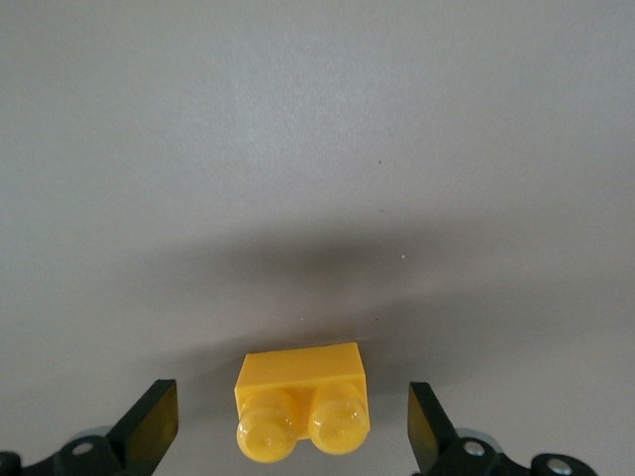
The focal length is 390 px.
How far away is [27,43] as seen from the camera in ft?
0.619

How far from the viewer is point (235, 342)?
216 mm

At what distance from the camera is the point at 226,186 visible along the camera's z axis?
0.664ft

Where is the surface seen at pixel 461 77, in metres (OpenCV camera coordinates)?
(0.073, -0.081, 0.198)

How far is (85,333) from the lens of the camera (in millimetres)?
212

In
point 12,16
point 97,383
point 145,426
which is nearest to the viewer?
point 145,426

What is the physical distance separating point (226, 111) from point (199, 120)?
1.4 centimetres

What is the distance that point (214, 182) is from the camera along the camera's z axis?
0.663 feet

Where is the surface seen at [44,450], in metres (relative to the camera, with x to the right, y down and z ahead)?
(-0.156, 0.121, 0.222)

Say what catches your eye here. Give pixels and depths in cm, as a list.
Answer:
- yellow block (303,403): 18.5 cm

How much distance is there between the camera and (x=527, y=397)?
227 mm

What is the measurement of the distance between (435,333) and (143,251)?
0.543 ft

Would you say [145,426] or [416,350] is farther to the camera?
[416,350]

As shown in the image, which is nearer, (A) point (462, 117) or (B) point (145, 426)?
(B) point (145, 426)

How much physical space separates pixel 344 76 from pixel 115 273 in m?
0.157

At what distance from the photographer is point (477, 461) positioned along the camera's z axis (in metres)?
0.098

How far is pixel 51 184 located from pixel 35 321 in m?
0.075

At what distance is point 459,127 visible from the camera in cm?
20.2
